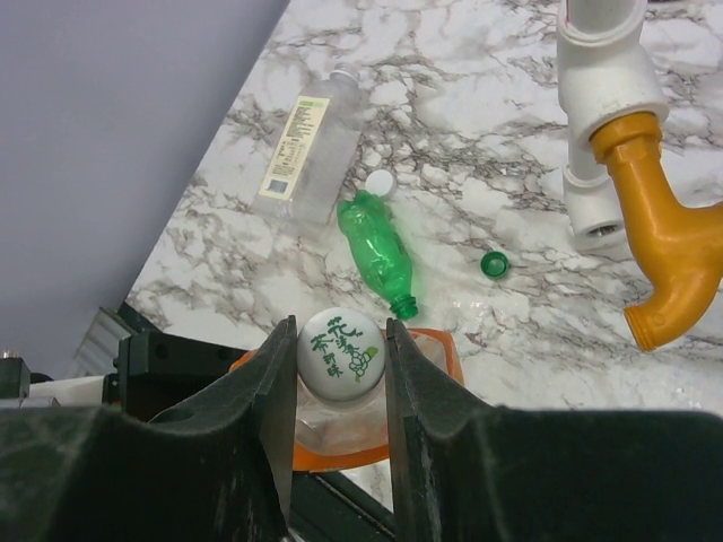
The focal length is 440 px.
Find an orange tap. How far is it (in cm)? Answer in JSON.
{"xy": [667, 250], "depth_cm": 17.4}
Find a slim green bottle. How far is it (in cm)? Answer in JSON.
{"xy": [379, 252], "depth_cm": 49.7}
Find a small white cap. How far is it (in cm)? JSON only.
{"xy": [381, 184], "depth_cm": 56.8}
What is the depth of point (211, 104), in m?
0.741
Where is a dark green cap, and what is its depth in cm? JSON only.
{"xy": [494, 265], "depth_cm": 48.9}
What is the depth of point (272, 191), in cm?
54.2
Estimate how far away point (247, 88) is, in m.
0.724
